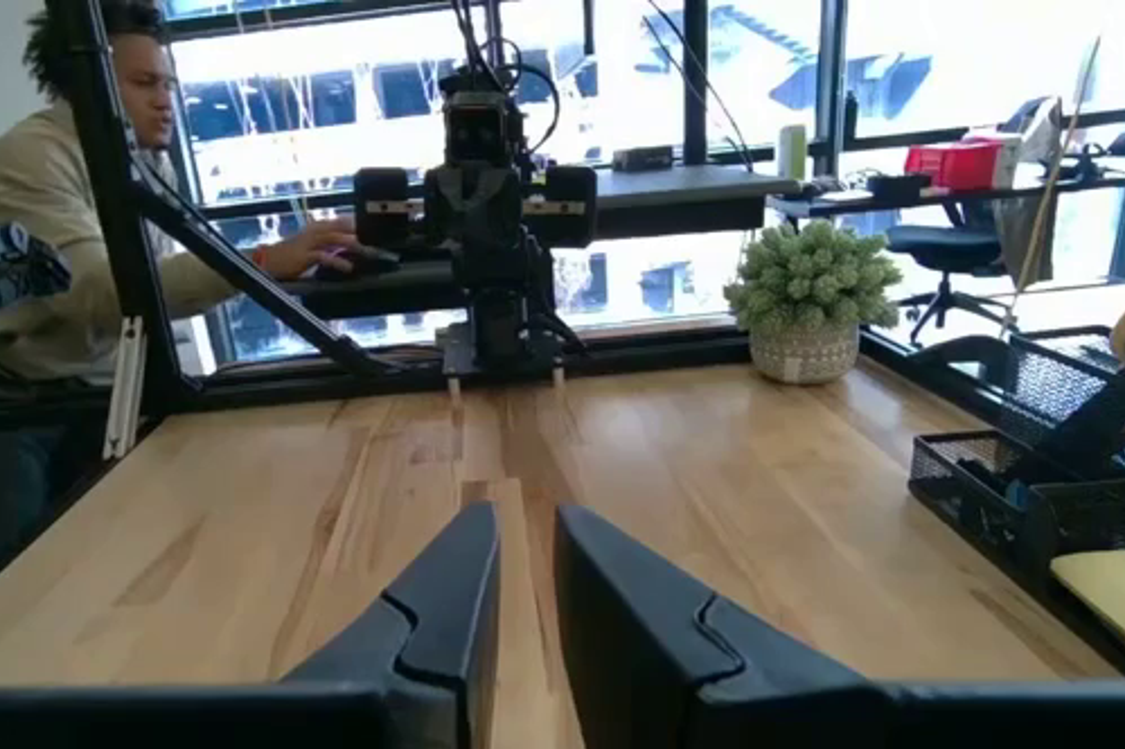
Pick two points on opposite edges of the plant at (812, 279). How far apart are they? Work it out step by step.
Real span ≈ 9.4 cm
Opposite edges: (810, 224), (814, 328)
Span in pixels = √((814 - 810)² + (328 - 224)²) = 104 px
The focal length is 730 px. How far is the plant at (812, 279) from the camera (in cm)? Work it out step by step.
Depth = focal length · real span / span in pixels = 730 · 9.4 / 104 = 66.0 cm
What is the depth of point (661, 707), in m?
0.07
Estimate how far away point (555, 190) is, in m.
0.58
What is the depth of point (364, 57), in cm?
322.2
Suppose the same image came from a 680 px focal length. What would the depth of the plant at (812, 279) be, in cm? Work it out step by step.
Depth = focal length · real span / span in pixels = 680 · 9.4 / 104 = 61.5 cm
